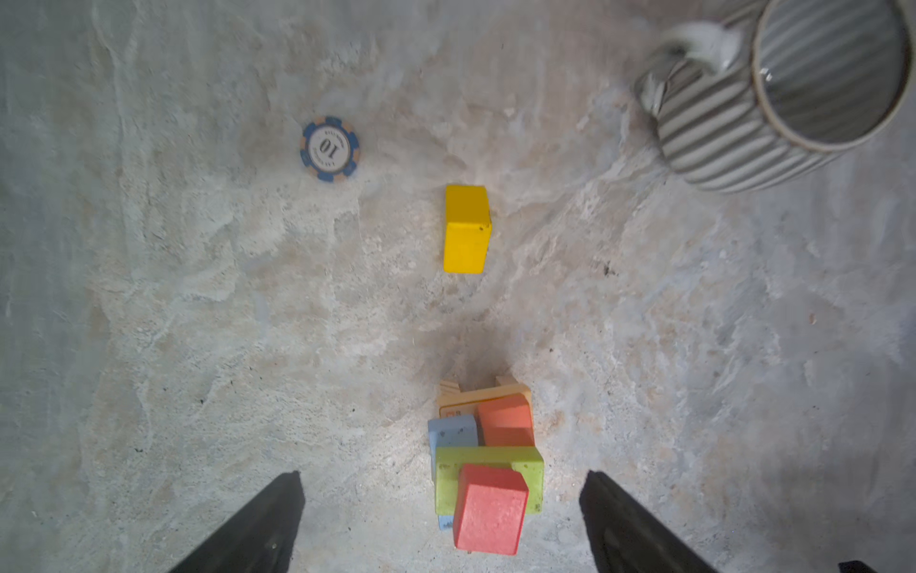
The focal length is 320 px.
where's the blue poker chip relative to the fingertips? xyz in centimeters, axes x right, y up, z forward
[-7.7, 15.2, 12.6]

